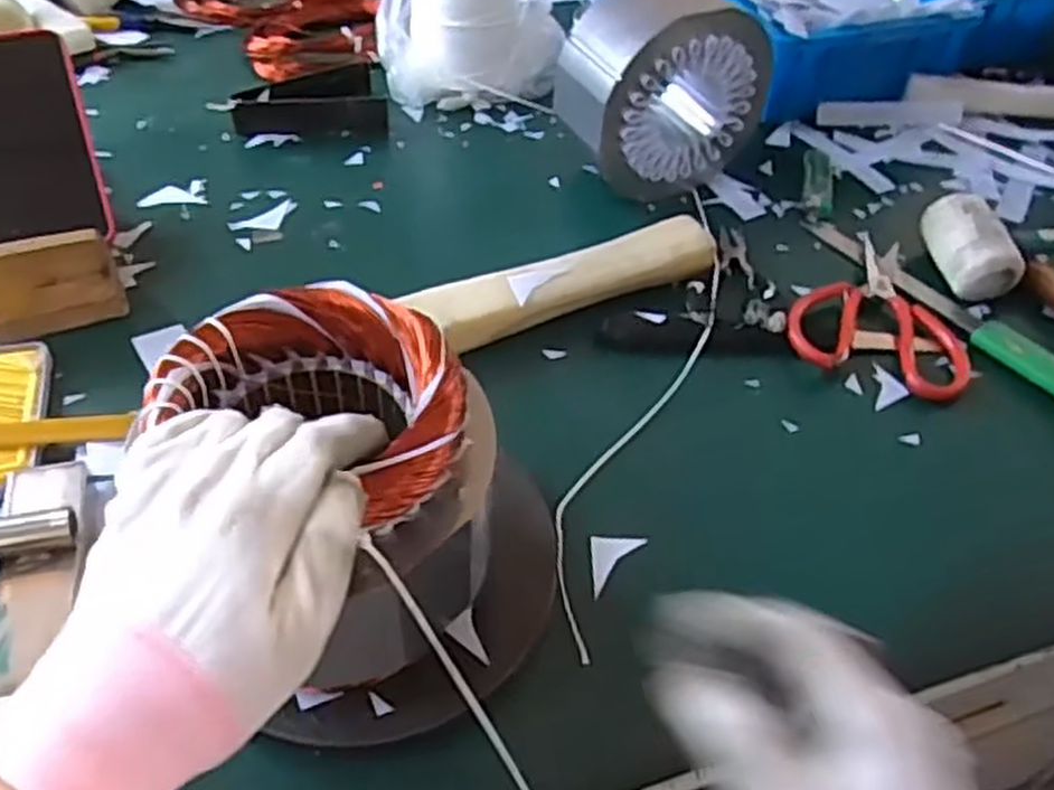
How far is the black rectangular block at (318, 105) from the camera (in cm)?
78.2
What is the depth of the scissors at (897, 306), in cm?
61.4
